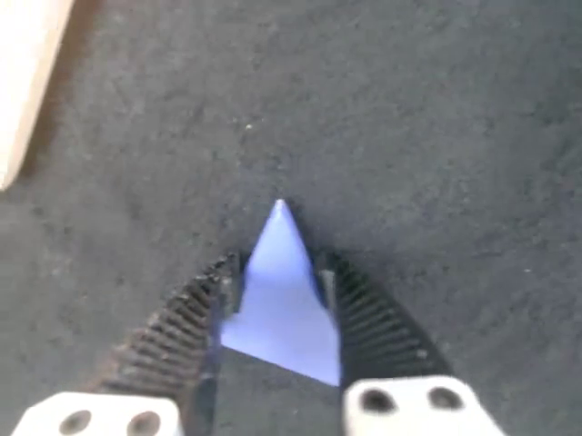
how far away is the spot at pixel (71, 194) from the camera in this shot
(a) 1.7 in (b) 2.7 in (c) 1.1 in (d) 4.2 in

d

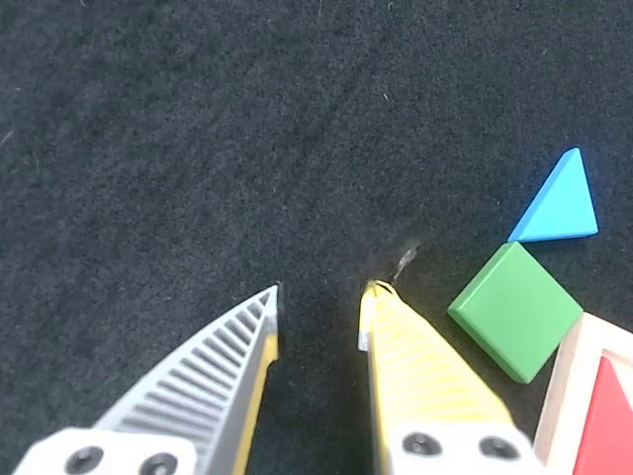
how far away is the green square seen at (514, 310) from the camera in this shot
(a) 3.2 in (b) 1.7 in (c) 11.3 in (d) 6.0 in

d

